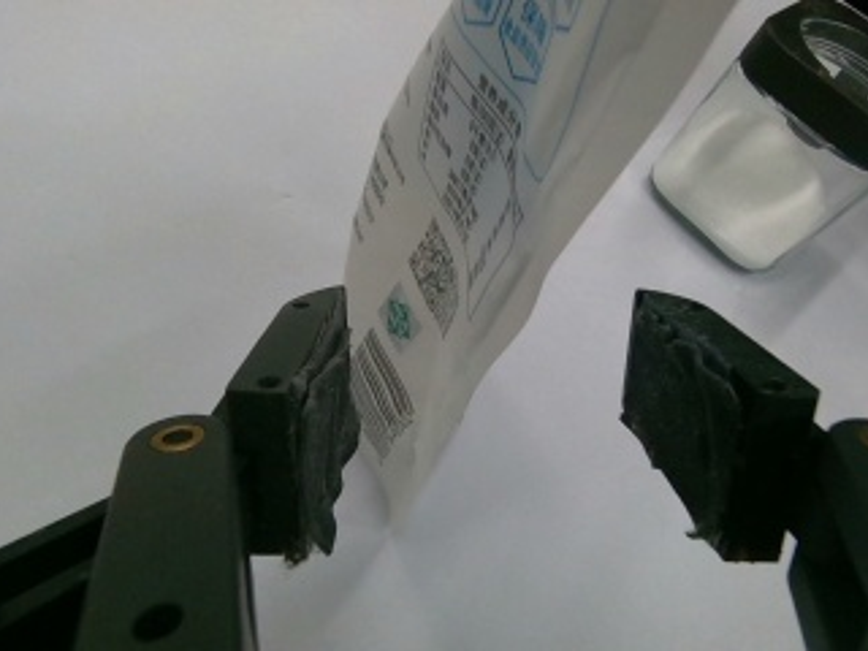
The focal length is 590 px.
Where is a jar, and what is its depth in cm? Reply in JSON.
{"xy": [828, 107], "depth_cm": 20.5}
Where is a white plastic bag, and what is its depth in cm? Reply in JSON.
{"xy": [448, 272], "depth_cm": 11.5}
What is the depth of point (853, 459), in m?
0.066
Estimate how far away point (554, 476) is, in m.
0.188
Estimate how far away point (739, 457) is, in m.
0.076
